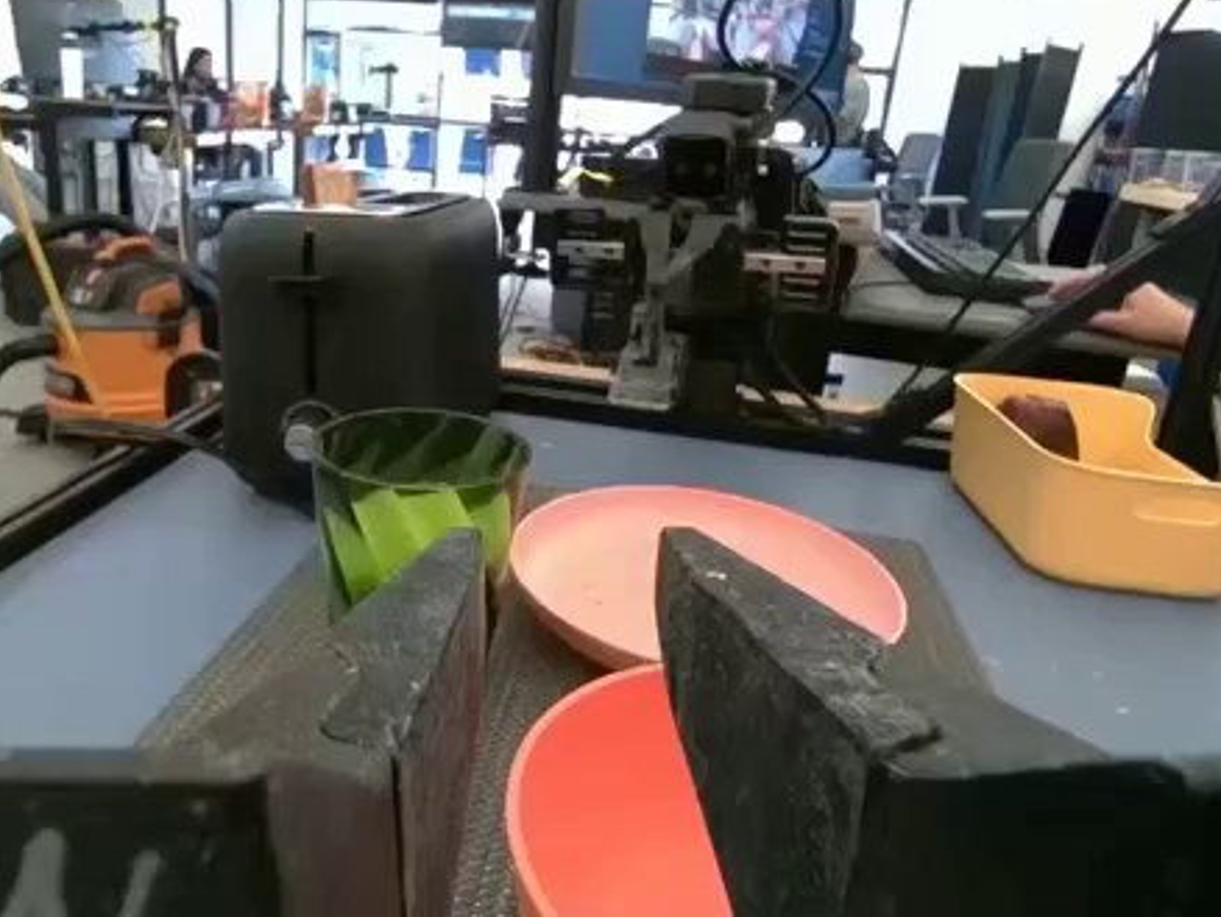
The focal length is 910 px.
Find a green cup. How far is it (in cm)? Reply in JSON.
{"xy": [430, 494], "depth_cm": 32.7}
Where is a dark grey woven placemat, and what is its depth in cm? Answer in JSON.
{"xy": [536, 670], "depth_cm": 40.9}
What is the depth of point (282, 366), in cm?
51.8
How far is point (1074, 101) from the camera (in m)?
4.269
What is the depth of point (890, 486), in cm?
66.4
